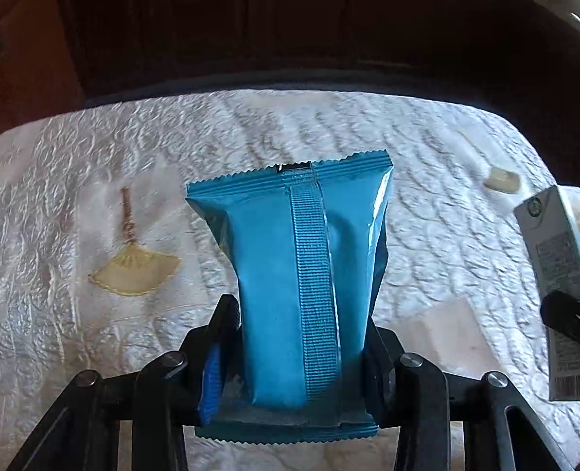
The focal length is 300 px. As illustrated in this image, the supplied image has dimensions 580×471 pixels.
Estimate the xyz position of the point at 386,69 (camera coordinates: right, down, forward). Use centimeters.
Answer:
(46.9, -80.2, 124.4)

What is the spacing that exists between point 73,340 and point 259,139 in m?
0.236

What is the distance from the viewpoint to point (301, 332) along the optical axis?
0.084 metres

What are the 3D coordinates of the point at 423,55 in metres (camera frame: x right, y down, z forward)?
(0.654, -0.881, 1.178)

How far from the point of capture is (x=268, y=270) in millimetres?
90

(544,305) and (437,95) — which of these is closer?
(544,305)

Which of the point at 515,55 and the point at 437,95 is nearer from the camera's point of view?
the point at 515,55

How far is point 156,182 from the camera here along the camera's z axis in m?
0.242

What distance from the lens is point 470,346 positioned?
183 mm

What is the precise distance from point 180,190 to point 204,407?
0.204 meters

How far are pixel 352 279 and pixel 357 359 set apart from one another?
2.5 cm

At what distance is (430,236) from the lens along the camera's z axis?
23.3cm

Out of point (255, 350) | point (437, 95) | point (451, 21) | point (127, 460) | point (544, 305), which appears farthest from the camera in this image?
point (437, 95)

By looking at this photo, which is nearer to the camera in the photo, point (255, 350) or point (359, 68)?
point (255, 350)

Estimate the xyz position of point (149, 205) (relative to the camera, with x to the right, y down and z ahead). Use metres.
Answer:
(-0.117, -0.025, 0.230)

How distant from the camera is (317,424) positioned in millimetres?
80

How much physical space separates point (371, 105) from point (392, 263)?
20.4 cm

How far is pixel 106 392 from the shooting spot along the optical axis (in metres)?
0.063

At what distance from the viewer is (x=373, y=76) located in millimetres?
1274

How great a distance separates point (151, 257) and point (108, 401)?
6.20 inches

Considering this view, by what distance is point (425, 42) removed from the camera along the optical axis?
1.105 meters

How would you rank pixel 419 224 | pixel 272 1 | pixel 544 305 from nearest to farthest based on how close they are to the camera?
pixel 544 305 → pixel 419 224 → pixel 272 1

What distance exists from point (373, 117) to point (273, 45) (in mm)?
1006
